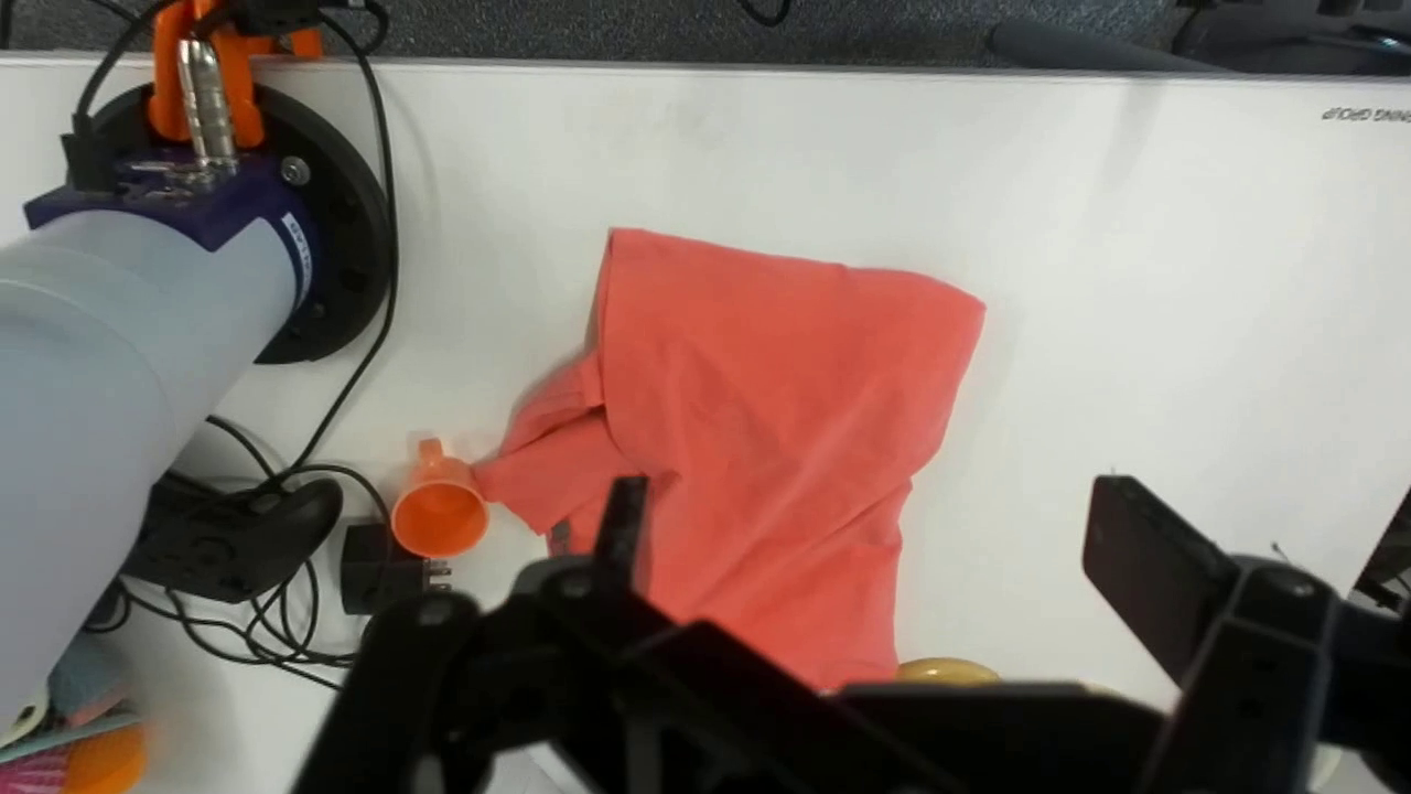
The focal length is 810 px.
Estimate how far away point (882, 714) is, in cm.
9.1
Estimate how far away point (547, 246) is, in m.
0.474
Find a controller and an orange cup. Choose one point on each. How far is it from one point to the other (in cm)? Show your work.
Controller: at (226, 539), depth ~ 49.6 cm
Orange cup: at (441, 522), depth ~ 52.3 cm
Offset in the image plane ~ 12.3 cm
Depth offset = 52.3 - 49.6 = 2.7 cm
Straight-line distance = sqrt(offset in the image plane**2 + depth offset**2) = sqrt(12.3**2 + 2.7**2) = 12.6 cm
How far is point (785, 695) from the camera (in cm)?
8.7
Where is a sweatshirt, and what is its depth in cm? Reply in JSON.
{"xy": [771, 397], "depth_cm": 49.8}
